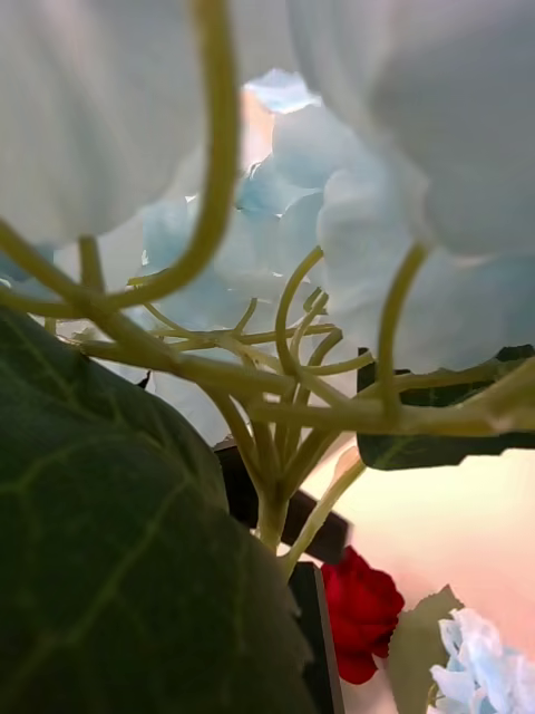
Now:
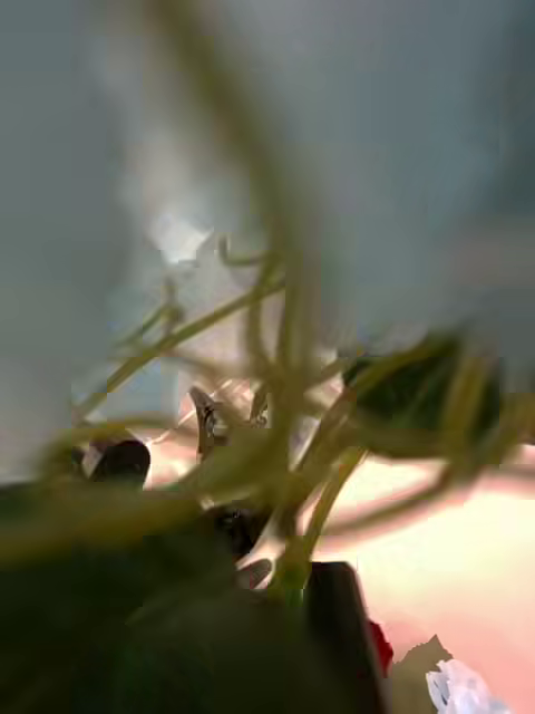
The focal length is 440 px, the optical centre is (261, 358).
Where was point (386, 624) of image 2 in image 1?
[396, 575]
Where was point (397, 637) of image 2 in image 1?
[408, 587]
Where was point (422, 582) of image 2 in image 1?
[436, 535]
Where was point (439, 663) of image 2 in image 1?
[452, 611]
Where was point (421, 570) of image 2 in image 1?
[435, 523]
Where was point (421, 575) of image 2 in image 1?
[435, 528]
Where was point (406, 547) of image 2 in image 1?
[419, 501]
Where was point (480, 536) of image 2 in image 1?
[496, 490]
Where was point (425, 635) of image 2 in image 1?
[437, 585]
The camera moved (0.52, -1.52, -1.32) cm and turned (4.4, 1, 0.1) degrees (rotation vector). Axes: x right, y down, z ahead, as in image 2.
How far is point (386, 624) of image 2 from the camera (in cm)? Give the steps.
Match in image 1: (396, 575)
Lens distortion: small
Without the rotation = (396, 575) rotated by (-4.4, -1, -0.1) degrees = (394, 617)
Shift in x = 394 - 386 = 8 px, too small to triangulate
Depth ≈ 40.7 cm
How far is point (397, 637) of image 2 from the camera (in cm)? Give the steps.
Match in image 1: (408, 587)
Lens distortion: small
Without the rotation = (408, 587) rotated by (-4.4, -1, -0.1) degrees = (406, 630)
Shift in x = 406 - 397 = 9 px, too small to triangulate
Depth ≈ 39.2 cm
